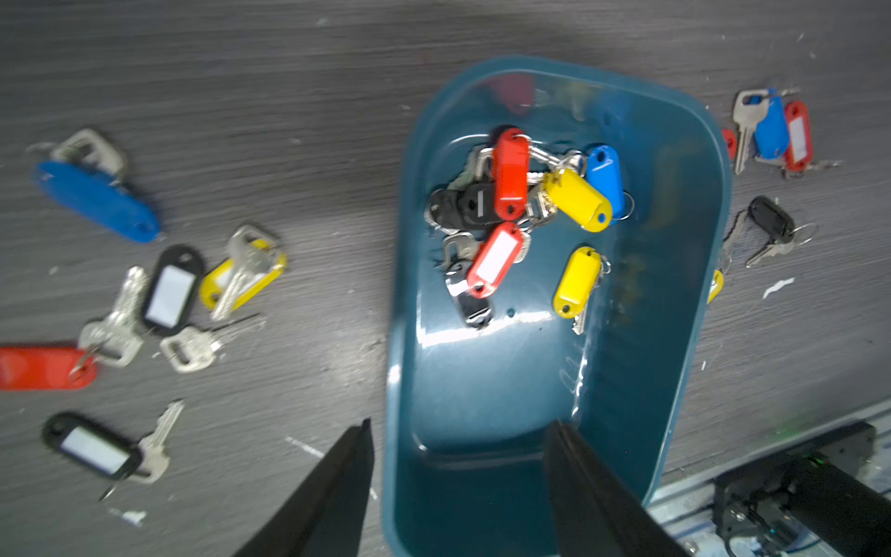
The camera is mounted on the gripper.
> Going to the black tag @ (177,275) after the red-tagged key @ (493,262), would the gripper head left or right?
Left.
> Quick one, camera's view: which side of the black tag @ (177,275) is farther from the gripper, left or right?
Left.
